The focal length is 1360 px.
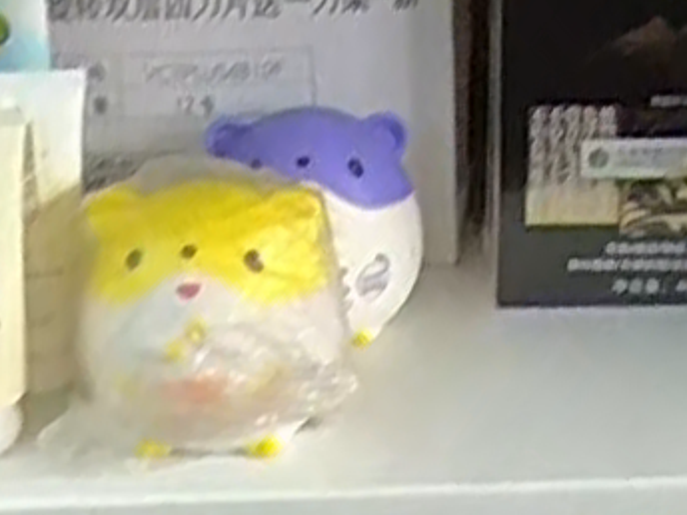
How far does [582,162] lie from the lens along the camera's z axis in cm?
48.3

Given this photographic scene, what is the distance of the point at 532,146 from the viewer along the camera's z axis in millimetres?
482

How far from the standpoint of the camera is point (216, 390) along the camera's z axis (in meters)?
0.40

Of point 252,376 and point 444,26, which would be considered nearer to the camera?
point 252,376

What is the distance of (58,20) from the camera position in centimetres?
50.9

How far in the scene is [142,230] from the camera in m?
0.41

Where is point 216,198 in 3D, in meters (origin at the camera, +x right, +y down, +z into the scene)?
(-0.038, -0.018, 0.404)

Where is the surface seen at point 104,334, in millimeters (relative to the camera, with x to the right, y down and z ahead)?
(-72, 23, 413)

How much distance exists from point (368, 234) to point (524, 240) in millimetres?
66

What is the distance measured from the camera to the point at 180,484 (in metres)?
0.41

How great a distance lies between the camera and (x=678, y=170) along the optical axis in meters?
0.48

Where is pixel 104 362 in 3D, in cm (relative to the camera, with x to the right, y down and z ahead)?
(-7.2, 3.1, 41.4)

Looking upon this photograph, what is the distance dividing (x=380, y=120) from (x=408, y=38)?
42 millimetres

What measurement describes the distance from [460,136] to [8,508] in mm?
221

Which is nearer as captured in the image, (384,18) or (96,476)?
(96,476)

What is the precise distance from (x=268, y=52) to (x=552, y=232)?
125 mm

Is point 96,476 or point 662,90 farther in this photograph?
point 662,90

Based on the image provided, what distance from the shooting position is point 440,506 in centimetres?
40.6

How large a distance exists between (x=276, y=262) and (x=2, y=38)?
14.1 cm

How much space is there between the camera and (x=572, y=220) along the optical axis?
0.49 m

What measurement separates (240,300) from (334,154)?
8.7 cm
